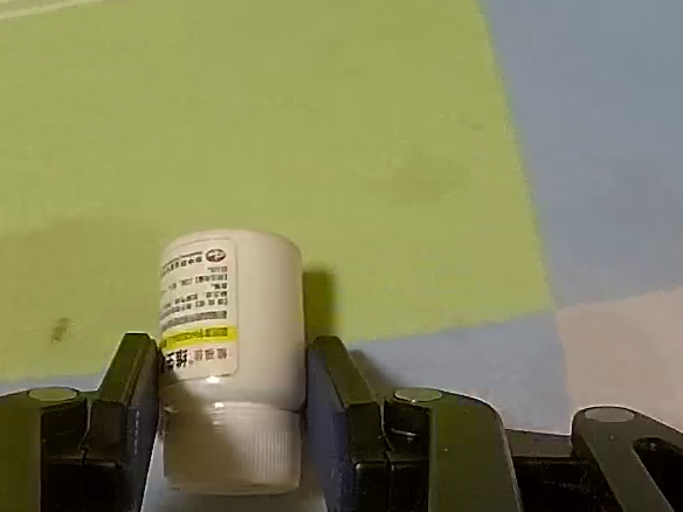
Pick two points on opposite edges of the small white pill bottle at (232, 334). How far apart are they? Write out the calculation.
Physical span: about 4.3 cm
Endpoints: (232, 229), (232, 493)
Span in the image = 493 - 229 = 264 px
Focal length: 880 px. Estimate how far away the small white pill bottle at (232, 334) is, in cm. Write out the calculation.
Depth = focal length * physical span / span in the image = 880 * 4.3 / 264 = 14.3 cm
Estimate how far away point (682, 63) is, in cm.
18.9
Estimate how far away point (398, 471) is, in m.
0.10
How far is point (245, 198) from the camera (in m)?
0.20
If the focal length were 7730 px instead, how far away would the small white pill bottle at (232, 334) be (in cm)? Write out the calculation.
Depth = focal length * physical span / span in the image = 7730 * 4.3 / 264 = 125.9 cm
